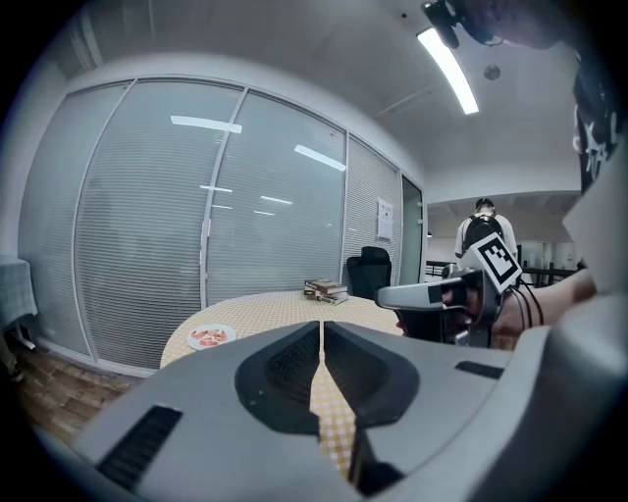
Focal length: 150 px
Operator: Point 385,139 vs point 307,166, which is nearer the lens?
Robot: point 307,166
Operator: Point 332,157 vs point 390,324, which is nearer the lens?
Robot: point 390,324
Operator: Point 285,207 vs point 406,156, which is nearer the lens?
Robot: point 285,207
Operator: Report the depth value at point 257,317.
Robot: 0.566 m
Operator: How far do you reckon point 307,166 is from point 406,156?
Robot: 2.100 m
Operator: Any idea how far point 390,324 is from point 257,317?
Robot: 0.560 m
